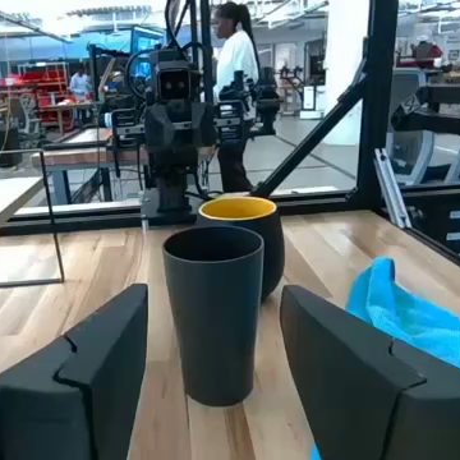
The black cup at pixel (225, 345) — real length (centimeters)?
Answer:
roughly 14.4 centimeters
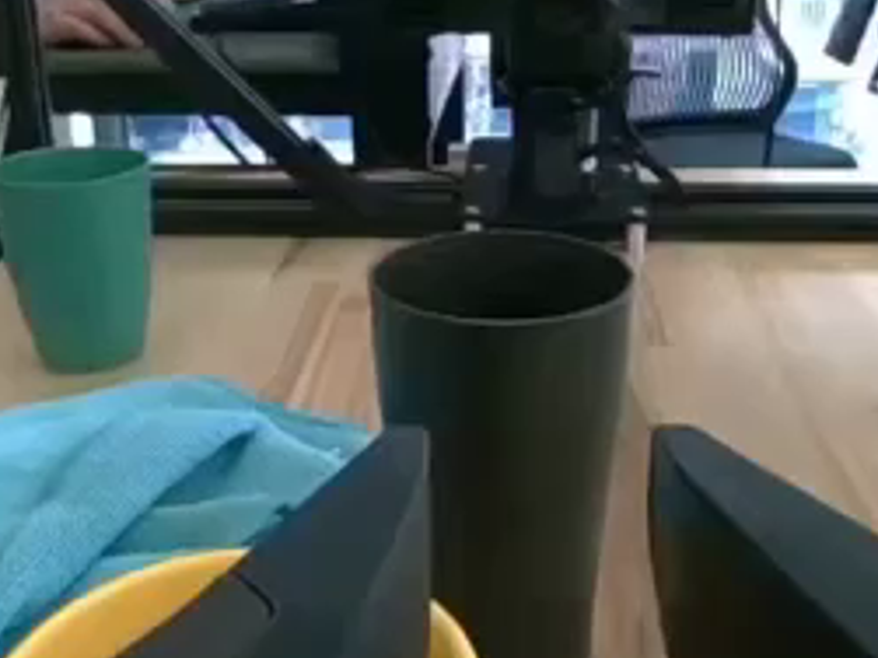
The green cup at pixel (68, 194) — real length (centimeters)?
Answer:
roughly 11.6 centimeters
